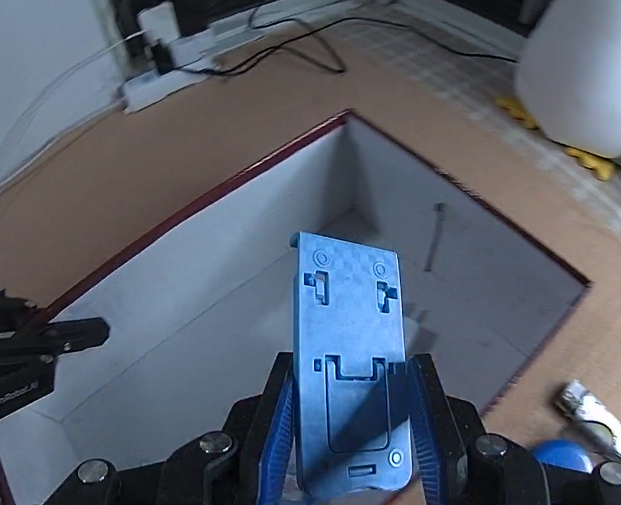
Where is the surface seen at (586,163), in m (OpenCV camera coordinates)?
(0.280, -0.094, 0.351)

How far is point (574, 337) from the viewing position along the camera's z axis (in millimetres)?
258

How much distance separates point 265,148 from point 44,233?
26.1 centimetres

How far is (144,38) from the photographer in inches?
18.63

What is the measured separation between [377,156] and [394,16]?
0.449 metres

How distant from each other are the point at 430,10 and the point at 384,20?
82mm

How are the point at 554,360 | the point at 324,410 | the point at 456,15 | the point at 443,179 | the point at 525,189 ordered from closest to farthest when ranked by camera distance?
the point at 324,410, the point at 443,179, the point at 554,360, the point at 525,189, the point at 456,15

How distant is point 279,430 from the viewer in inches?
3.55

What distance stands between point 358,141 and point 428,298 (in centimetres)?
12.3

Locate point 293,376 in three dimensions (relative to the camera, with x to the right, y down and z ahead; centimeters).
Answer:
(-0.5, 3.4, 11.2)

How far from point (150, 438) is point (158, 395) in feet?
0.106

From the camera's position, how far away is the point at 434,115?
417 mm

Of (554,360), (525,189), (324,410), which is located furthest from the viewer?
(525,189)

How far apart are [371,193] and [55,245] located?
321 mm

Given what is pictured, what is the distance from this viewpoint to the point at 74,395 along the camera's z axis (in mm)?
261

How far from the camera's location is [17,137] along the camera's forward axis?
1.446ft

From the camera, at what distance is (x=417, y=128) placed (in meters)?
0.407

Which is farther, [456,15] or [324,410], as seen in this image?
[456,15]

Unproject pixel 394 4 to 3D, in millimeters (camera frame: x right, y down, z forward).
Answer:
(132, -424, 608)

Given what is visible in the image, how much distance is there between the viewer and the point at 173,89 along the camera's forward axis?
497 millimetres

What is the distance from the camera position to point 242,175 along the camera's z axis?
244 millimetres

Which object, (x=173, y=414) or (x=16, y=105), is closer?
(x=173, y=414)

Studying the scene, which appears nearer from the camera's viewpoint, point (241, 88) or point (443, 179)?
point (443, 179)
